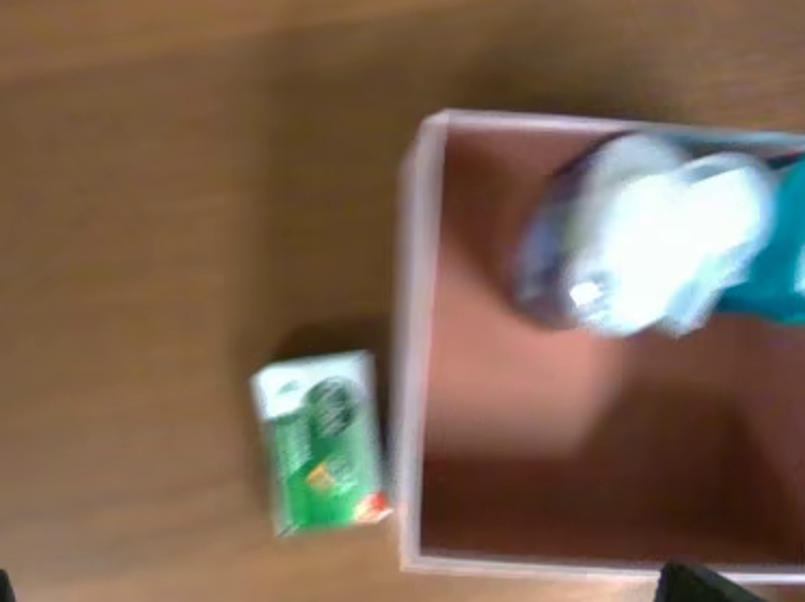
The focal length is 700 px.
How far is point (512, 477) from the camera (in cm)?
39.0
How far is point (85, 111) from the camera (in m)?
0.376
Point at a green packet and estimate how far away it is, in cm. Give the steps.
Position in the image: (314, 391)
Opposite edges: (310, 360), (334, 526)
Size in pixels = √((334 − 310)² + (526 − 360)²) = 168 px
Physical size ≈ 8.7 cm
Depth = focal length × physical size ÷ size in pixels = 700 × 8.7 ÷ 168 = 36.2 cm
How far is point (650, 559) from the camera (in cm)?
30.6
